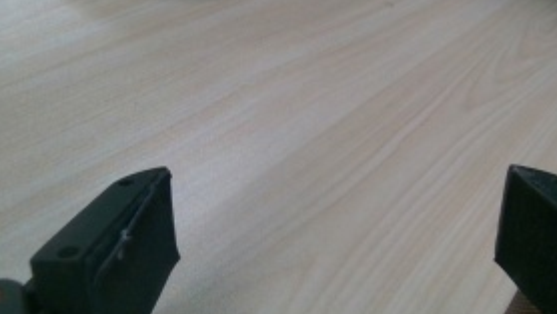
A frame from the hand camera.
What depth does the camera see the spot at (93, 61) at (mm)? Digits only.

180

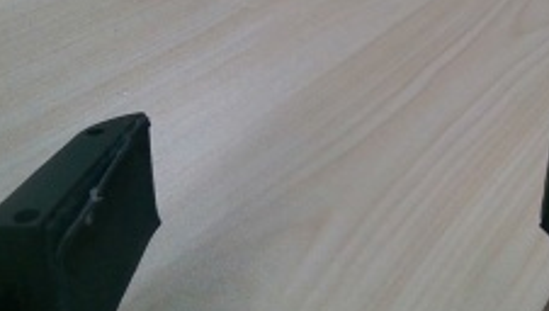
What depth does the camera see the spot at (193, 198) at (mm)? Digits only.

158

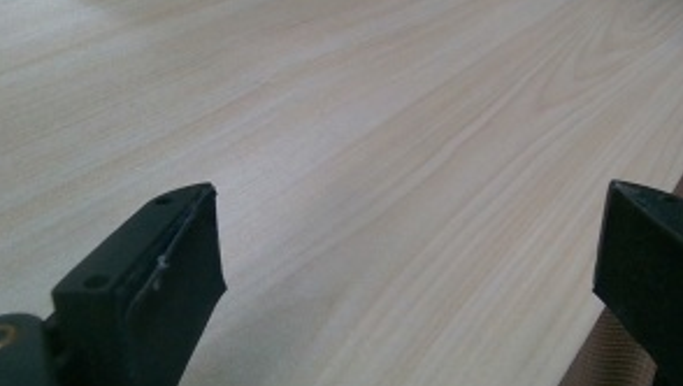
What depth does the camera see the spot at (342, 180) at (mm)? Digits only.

179

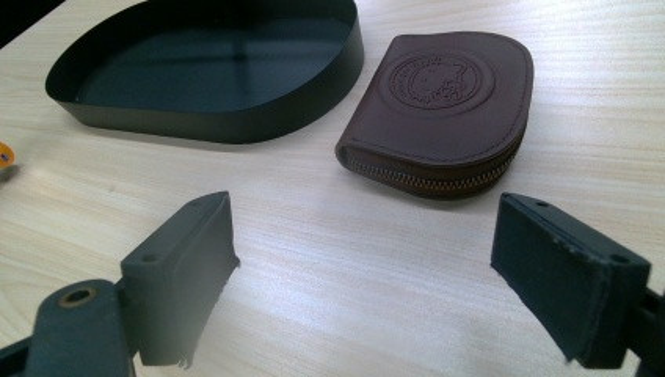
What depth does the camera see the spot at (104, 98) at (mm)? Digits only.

316

